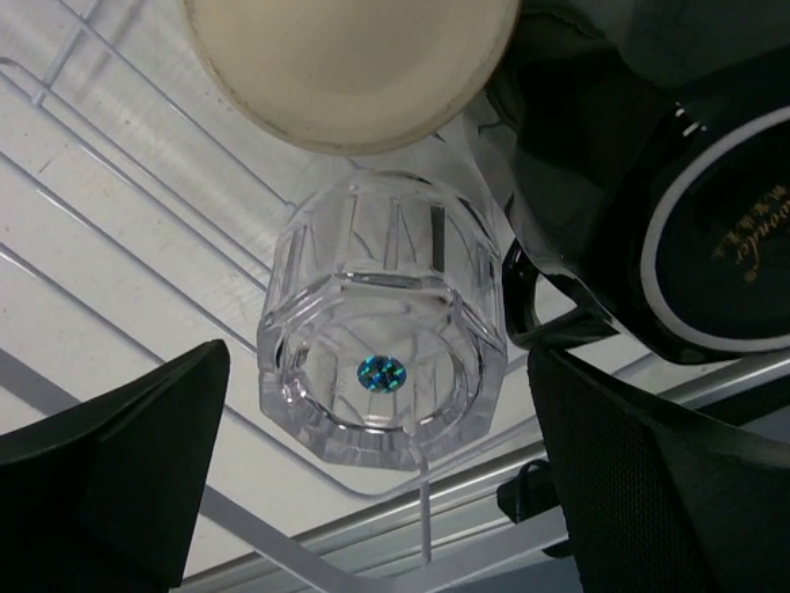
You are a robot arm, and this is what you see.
The approach depth from the fingertips to the dish rack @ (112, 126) is about 11.6 centimeters.
The Euclidean distance from the gripper fingertips to the black mug is 9.2 centimeters.
The dish rack lies to the gripper's left.
